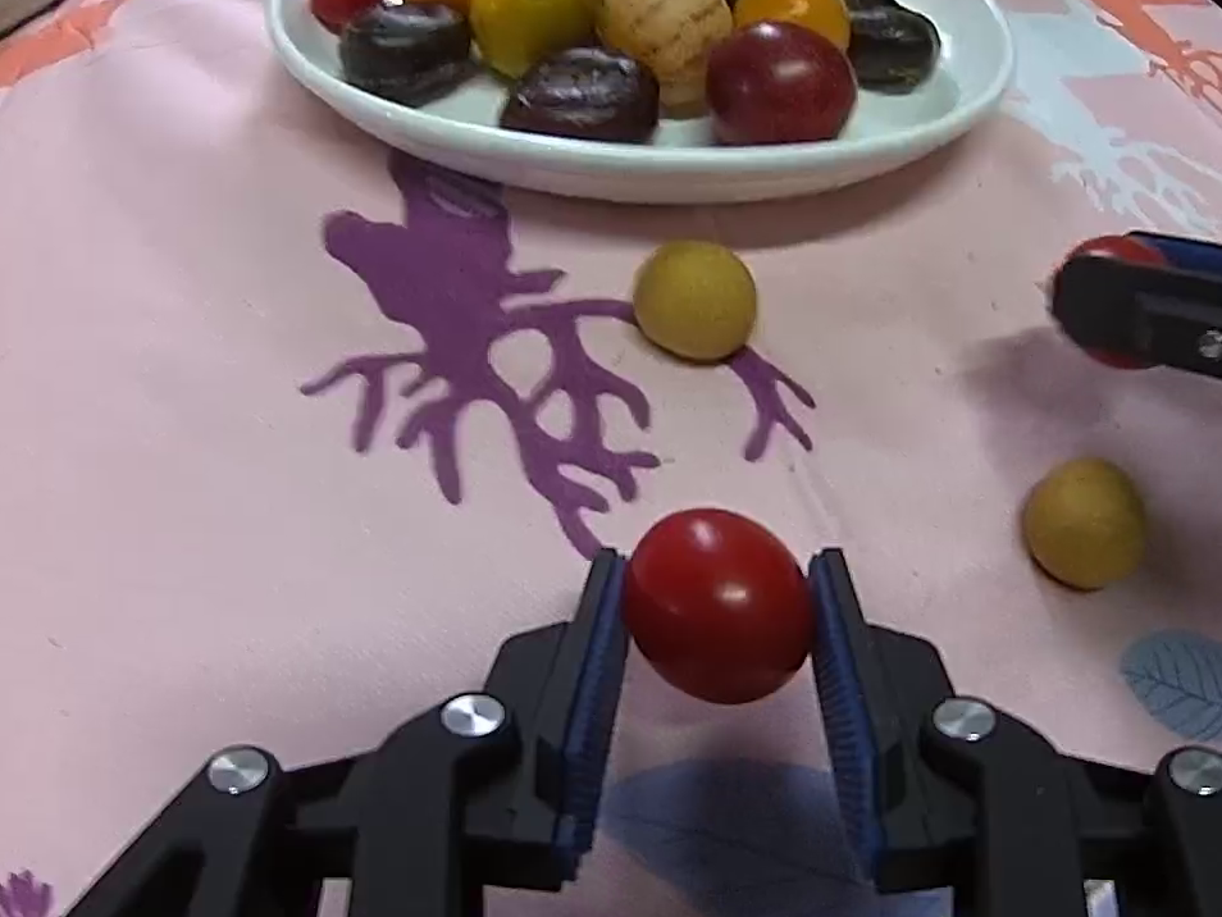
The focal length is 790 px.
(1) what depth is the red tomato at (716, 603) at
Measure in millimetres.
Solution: Roughly 103 millimetres
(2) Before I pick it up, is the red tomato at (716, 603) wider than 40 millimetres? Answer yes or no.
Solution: No
